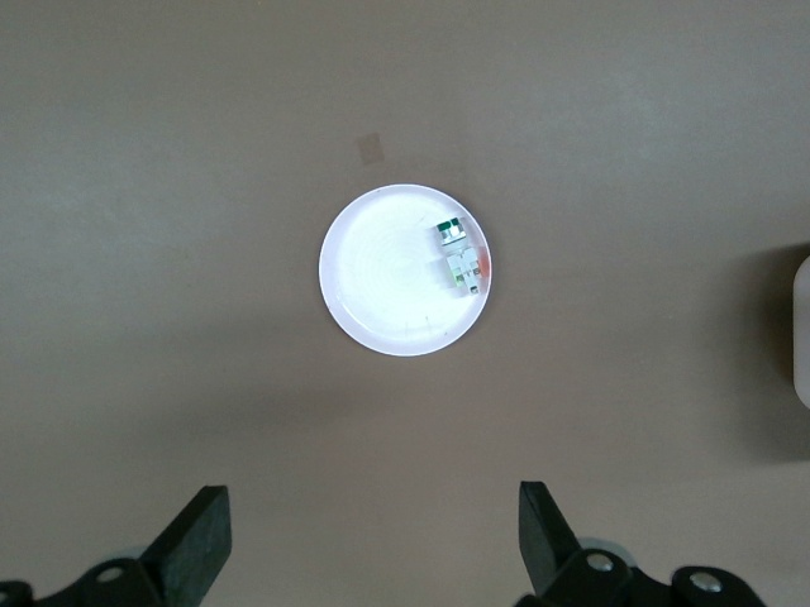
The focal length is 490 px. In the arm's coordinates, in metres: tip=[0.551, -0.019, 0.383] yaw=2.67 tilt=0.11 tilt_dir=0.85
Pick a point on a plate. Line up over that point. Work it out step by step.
Plate: pixel (389, 290)
Spot straight below the gripper: (408, 297)
Gap right in the picture ≈ -0.021 m
Gap up in the picture ≈ 0.008 m
Picture right, in the arm's axes = (cos(yaw), sin(yaw)) = (cos(2.67), sin(2.67)) = (-0.891, 0.454)
Picture up, in the arm's axes = (-sin(yaw), cos(yaw)) = (-0.454, -0.891)
Move = gap right * picture right + gap up * picture up = -0.021 * (-0.891, 0.454) + 0.008 * (-0.454, -0.891) = (0.015, -0.017) m
Target = tip + move = (0.551, -0.019) + (0.015, -0.017) = (0.566, -0.036) m
Distance to move = sqrt(0.015^2 + (-0.017)^2) = 0.023 m
Already lined up (within 0.02 m)? 0.023 >= 0.02, so no
